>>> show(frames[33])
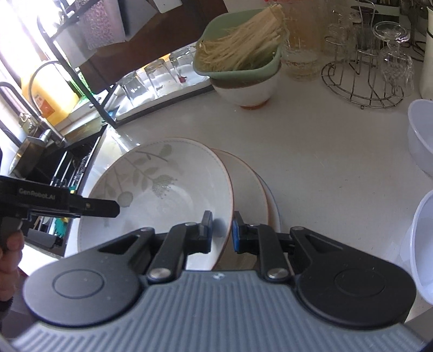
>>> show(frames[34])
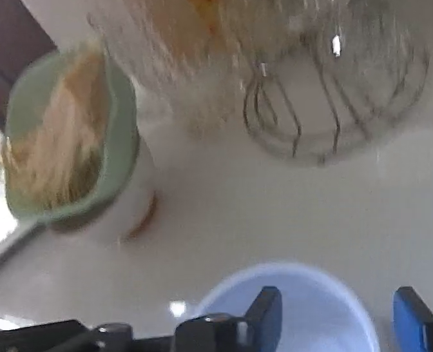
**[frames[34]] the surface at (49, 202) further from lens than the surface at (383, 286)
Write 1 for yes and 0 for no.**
1

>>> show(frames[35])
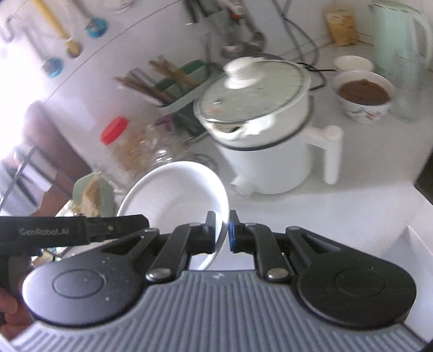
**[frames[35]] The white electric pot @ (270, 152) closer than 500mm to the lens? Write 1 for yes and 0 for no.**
1

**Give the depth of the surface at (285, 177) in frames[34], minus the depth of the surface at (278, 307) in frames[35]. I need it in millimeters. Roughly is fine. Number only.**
341

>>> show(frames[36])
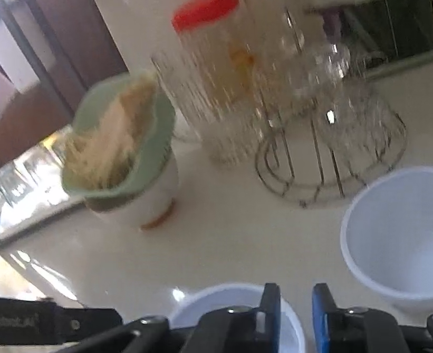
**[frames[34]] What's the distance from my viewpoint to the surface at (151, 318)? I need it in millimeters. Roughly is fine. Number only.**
376

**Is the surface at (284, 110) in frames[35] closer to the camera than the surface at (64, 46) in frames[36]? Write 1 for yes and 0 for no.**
1

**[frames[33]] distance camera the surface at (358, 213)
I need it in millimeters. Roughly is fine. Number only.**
179

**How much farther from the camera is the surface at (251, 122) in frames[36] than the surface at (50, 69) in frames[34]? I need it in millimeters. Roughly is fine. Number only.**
67

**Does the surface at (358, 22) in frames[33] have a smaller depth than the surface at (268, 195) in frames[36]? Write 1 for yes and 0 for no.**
1

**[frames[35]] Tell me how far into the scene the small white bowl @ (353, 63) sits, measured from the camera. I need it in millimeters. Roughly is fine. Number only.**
416

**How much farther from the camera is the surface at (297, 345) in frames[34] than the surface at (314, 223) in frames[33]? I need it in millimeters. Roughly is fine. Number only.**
103

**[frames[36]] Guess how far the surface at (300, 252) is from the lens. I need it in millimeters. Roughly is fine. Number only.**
343

